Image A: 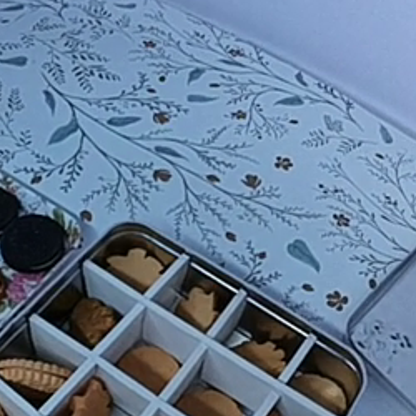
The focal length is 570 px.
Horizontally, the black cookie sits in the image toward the left.
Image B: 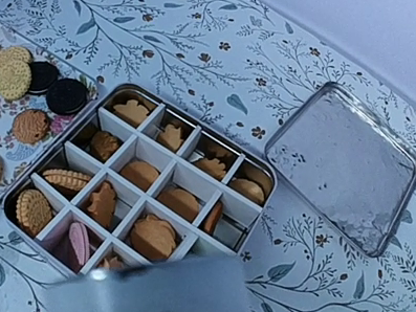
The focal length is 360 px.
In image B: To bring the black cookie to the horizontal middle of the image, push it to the right.
